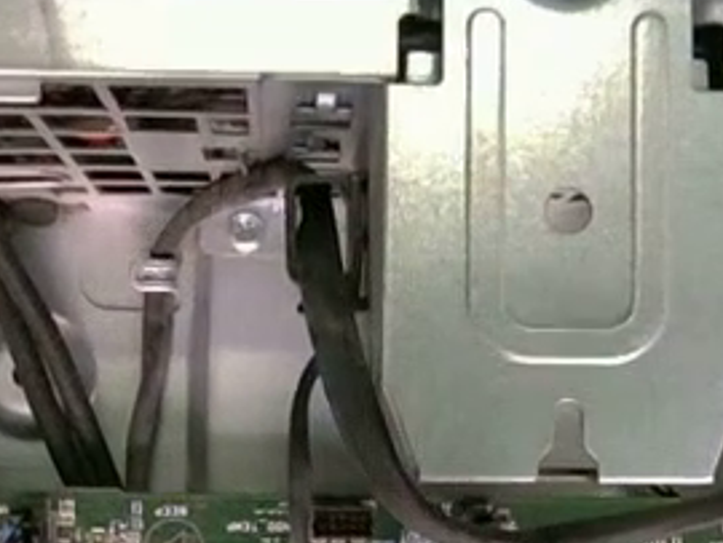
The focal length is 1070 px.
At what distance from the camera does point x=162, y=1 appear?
approximately 144 mm
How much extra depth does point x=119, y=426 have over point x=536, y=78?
approximately 86 mm
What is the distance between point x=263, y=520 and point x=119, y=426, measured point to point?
approximately 41 mm
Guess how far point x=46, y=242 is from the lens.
approximately 236 mm
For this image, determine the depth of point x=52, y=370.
approximately 225 mm
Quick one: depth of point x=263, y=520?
approximately 217 mm
